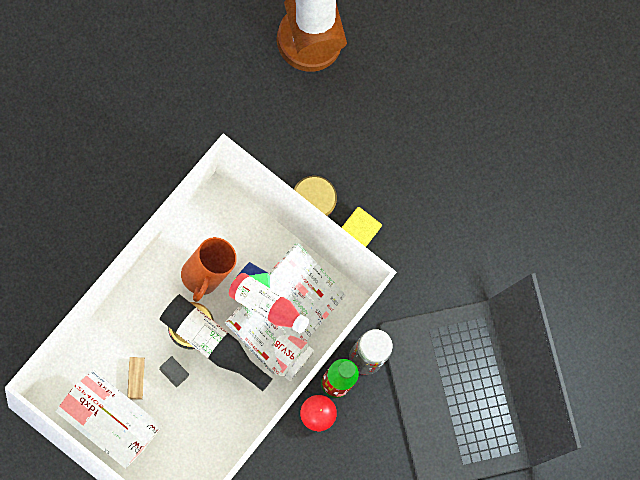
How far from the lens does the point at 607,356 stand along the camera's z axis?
370.5 cm

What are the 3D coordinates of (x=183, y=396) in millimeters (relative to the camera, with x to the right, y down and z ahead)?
(-253, 290, 3581)

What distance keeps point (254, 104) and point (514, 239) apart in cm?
56.7

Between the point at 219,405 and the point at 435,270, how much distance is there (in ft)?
1.61

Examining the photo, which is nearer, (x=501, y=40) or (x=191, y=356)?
(x=191, y=356)

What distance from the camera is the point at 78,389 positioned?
3446 mm

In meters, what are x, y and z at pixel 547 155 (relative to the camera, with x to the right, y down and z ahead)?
(0.446, -0.166, 3.787)

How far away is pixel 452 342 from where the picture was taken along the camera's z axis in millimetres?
3660

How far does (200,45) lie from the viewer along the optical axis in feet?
12.30

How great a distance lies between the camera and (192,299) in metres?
3.63

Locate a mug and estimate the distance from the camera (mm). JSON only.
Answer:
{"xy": [208, 266], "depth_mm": 3638}

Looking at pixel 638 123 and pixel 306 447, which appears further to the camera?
pixel 638 123

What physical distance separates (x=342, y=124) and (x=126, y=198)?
44.4 cm

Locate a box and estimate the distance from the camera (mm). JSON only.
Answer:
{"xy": [108, 418], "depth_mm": 3443}

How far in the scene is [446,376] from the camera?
3.64m

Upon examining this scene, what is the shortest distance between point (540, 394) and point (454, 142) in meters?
0.54

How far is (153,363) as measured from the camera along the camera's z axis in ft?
11.77

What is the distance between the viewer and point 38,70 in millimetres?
3698
